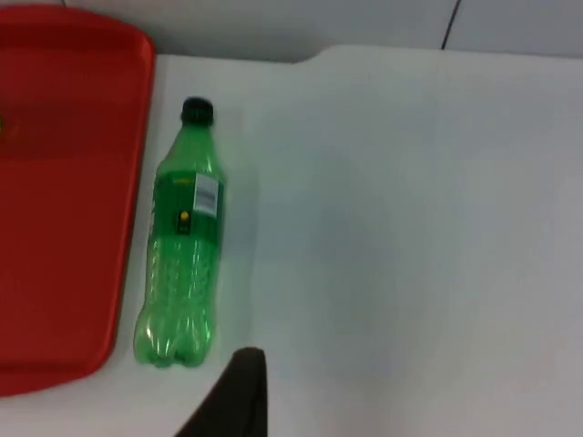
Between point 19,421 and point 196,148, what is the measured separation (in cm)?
26.8

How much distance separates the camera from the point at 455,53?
0.575 m

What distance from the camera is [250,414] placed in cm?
8.5

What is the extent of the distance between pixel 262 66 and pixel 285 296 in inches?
9.71

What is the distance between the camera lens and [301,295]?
1.595ft

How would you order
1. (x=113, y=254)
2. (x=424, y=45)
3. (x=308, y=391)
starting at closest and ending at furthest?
(x=308, y=391)
(x=113, y=254)
(x=424, y=45)

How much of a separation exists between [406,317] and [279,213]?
14.8 cm

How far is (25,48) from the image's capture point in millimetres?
587

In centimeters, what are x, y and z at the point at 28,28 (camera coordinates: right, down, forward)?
(-26.6, -21.0, 56.9)

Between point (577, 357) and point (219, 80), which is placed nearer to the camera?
point (577, 357)

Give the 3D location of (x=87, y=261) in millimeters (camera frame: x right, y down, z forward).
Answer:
(-181, 24, 500)

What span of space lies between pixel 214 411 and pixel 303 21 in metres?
0.520

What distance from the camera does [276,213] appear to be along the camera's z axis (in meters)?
0.515

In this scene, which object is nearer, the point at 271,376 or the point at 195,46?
the point at 271,376

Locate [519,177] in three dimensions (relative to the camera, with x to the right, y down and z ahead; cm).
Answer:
(21.4, -5.4, 52.2)

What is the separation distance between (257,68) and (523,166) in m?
0.279

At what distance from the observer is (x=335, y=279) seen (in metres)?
0.491

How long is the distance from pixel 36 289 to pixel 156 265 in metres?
0.124

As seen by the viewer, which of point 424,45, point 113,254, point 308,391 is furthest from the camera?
point 424,45

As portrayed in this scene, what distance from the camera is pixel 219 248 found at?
18.74 inches

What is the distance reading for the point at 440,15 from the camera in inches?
20.65

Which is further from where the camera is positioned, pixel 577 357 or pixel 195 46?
pixel 195 46

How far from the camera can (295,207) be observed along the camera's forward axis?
0.517m
